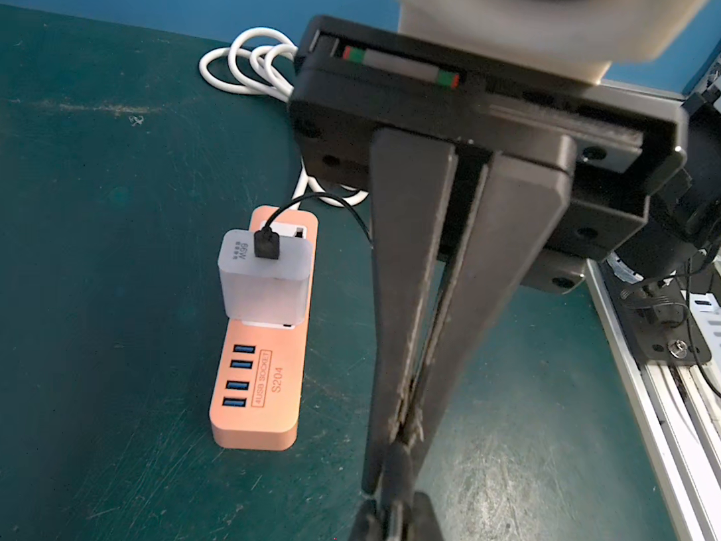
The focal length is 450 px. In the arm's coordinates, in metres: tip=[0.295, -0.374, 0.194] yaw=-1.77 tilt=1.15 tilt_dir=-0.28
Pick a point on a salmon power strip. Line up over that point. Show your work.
Salmon power strip: at (255, 370)
Going straight down, the gripper lands at: (394, 500)
Gap right in the image ≈ -0.054 m
Gap up in the image ≈ 0.091 m
Image right, in the arm's axes = (cos(yaw), sin(yaw)) = (cos(-1.77), sin(-1.77)) = (-0.198, -0.980)
Image up, in the arm's axes = (-sin(yaw), cos(yaw)) = (0.980, -0.198)
Move = gap right · image right + gap up · image up = -0.054 · (-0.198, -0.980) + 0.091 · (0.980, -0.198) = (0.100, 0.035) m
New position = tip + move = (0.295, -0.374) + (0.100, 0.035) = (0.395, -0.339) m
Length of the move = √(0.100² + 0.035²) = 0.106 m
Already lined up (within 0.02 m)? 0.106 ≥ 0.02, so no
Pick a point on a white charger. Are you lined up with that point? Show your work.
White charger: at (264, 278)
Going straight down, the gripper lands at: (394, 500)
Gap right in the image ≈ -0.052 m
Gap up in the image ≈ 0.122 m
Image right, in the arm's axes = (cos(yaw), sin(yaw)) = (cos(-1.77), sin(-1.77)) = (-0.198, -0.980)
Image up, in the arm's axes = (-sin(yaw), cos(yaw)) = (0.980, -0.198)
Move = gap right · image right + gap up · image up = -0.052 · (-0.198, -0.980) + 0.122 · (0.980, -0.198) = (0.130, 0.027) m
New position = tip + move = (0.295, -0.374) + (0.130, 0.027) = (0.425, -0.347) m
Length of the move = √(0.130² + 0.027²) = 0.133 m
Lined up (within 0.02 m)? 0.133 ≥ 0.02, so no
